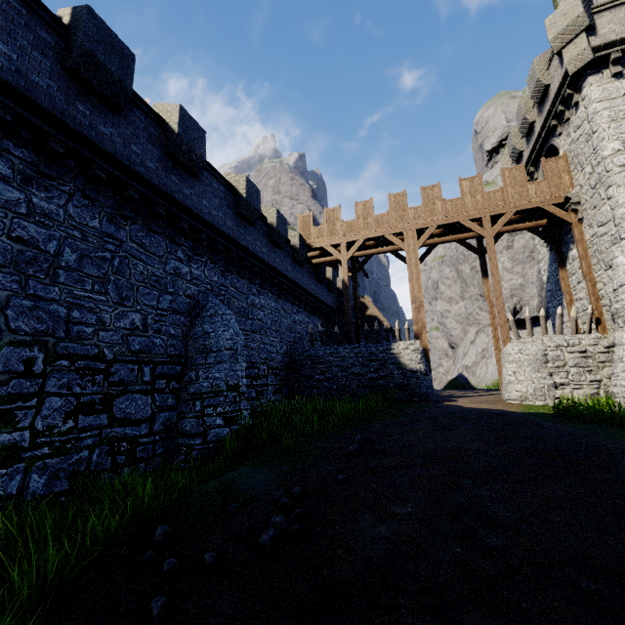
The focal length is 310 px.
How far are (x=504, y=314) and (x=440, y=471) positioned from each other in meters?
11.9

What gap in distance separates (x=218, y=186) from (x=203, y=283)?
4.13 meters

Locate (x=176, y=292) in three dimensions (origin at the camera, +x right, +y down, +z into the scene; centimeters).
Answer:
(-465, -68, 1066)

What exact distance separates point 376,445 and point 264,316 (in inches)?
379

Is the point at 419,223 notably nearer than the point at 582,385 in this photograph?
No

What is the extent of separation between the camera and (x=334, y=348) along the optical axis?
18000 mm

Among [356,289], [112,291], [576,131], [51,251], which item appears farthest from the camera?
[356,289]

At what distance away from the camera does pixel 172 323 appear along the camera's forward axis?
408 inches

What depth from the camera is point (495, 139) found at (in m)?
59.8

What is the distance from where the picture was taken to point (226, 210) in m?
13.1

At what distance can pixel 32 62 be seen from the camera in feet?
22.2

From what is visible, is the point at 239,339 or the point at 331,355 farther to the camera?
the point at 331,355

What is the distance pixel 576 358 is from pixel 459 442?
31.6 feet

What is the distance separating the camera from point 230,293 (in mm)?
13688

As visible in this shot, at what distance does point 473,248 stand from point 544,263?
5.38 meters

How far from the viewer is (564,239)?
56.7ft

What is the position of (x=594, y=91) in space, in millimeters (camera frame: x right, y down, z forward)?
(12150, -9539, 13477)

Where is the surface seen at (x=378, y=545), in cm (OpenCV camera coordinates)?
(93, 327, 439)

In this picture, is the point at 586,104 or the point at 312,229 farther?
the point at 312,229

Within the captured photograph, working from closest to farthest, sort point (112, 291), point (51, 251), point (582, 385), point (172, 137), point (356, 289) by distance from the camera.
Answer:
point (51, 251)
point (112, 291)
point (172, 137)
point (582, 385)
point (356, 289)

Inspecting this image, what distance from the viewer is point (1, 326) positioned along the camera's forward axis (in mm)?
6188

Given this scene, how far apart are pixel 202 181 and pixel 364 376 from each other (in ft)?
39.0

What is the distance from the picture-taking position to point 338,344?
710 inches
